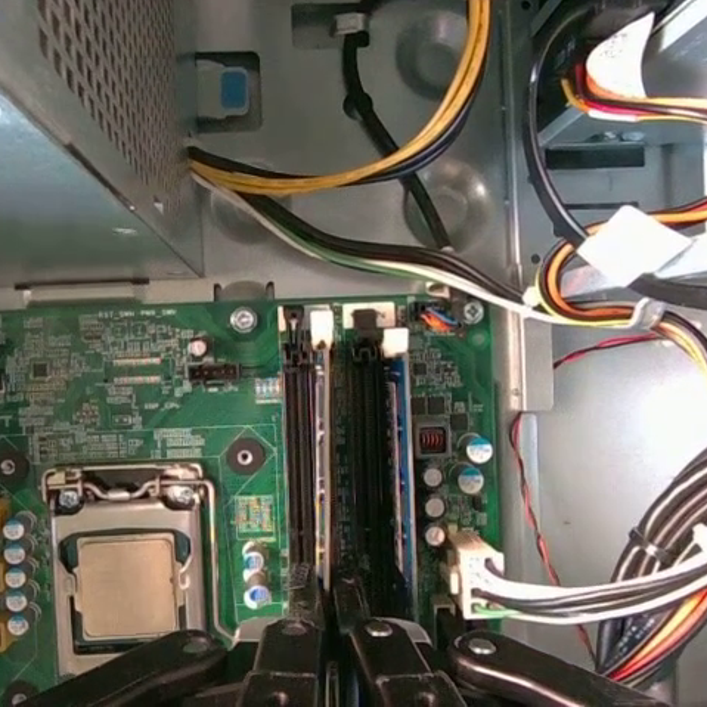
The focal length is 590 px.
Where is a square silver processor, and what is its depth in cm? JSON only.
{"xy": [127, 599], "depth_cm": 18.1}
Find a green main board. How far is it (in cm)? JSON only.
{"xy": [98, 390], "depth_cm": 18.6}
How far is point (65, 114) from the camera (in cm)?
7.0
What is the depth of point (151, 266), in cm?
16.4
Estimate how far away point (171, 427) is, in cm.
18.6
